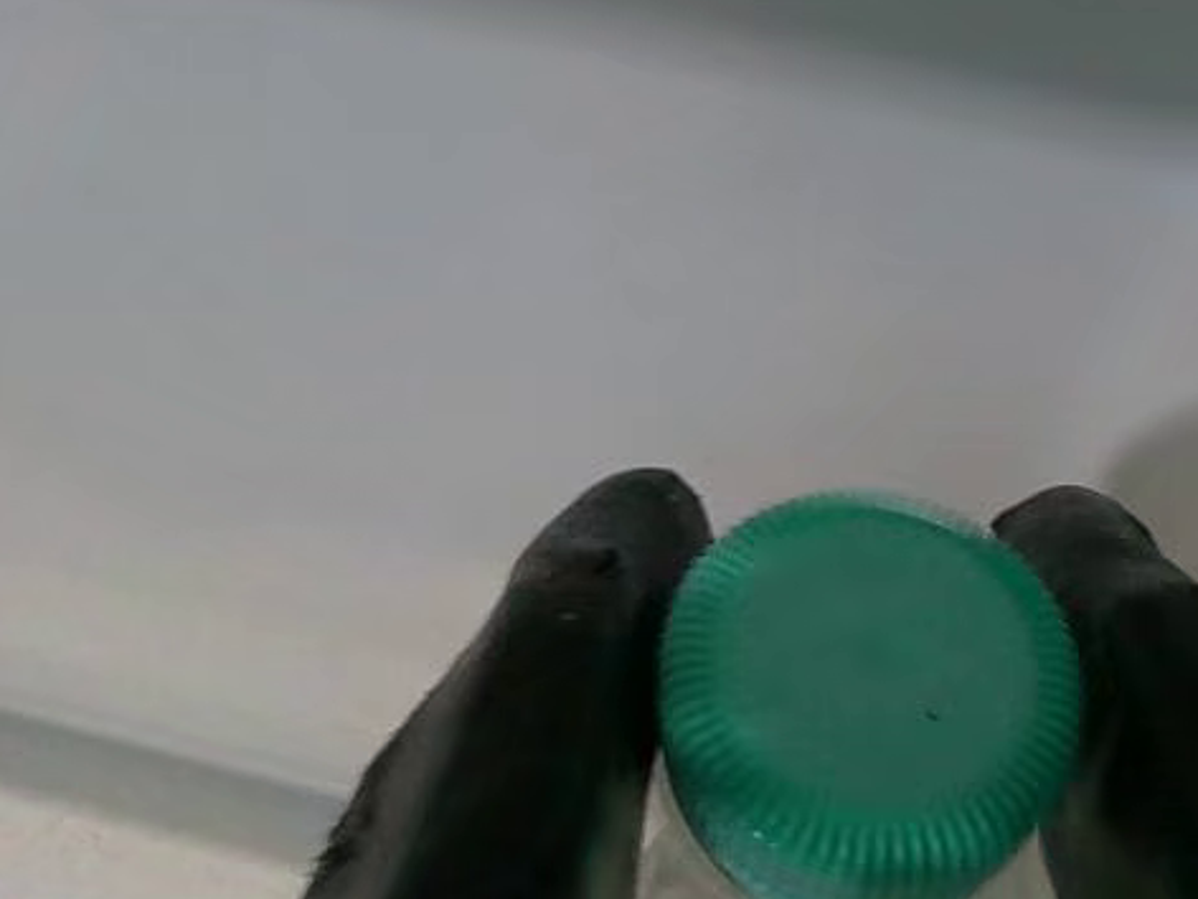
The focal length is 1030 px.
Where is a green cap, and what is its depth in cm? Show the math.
Pixel: (874, 689)
Endpoints: (663, 712), (1077, 712)
Size in the image = 1077 - 663 = 414 px
Physical size ~ 3.0 cm
Depth = focal length * physical size / size in the image = 1030 * 3.0 / 414 = 7.5 cm
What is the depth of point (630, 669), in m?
0.074
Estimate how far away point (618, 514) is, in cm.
8.7
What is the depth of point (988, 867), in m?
0.072
